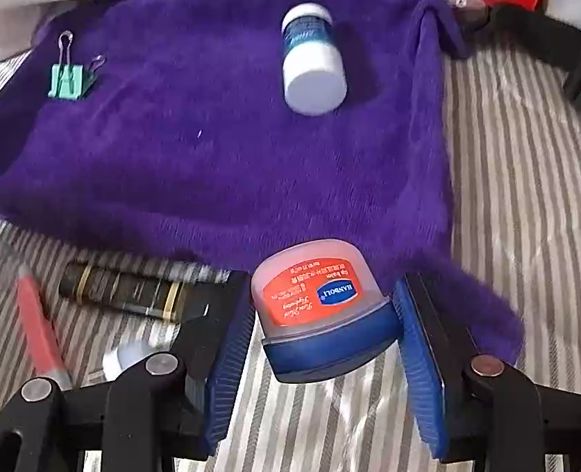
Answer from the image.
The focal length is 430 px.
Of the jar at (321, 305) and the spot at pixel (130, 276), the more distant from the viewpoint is the spot at pixel (130, 276).
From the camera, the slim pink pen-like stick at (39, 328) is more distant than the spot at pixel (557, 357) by 3.8 centimetres.
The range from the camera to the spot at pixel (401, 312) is 10.5 centimetres.
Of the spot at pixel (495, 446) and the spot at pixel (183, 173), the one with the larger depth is the spot at pixel (183, 173).
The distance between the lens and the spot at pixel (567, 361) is 15.8 centimetres.
